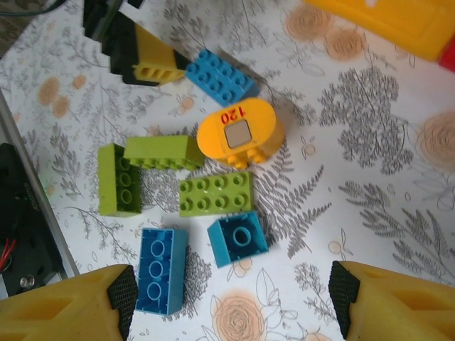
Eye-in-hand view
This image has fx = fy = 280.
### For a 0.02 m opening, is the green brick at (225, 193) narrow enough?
no

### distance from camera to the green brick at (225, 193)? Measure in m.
0.222 m

